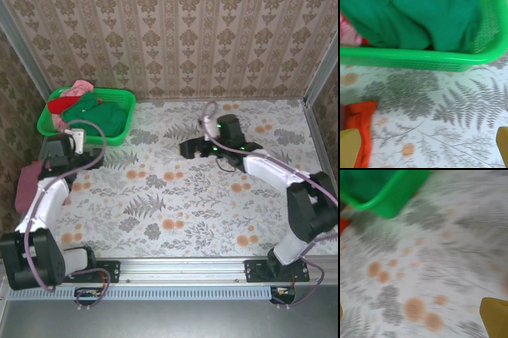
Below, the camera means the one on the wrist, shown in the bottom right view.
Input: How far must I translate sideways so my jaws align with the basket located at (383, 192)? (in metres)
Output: left: 0.054
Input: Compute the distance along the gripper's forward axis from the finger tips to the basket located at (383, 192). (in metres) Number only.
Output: 0.258
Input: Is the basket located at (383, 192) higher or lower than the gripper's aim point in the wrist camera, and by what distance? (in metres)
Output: up: 0.062
